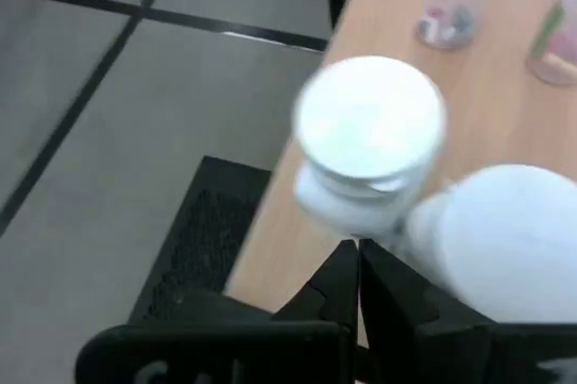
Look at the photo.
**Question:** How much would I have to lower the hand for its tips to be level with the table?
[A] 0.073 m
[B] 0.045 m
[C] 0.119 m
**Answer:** [B]

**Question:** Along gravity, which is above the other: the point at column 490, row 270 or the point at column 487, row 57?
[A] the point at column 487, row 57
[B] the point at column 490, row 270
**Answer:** [B]

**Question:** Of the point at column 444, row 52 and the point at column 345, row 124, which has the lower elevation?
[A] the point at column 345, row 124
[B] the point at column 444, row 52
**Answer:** [B]

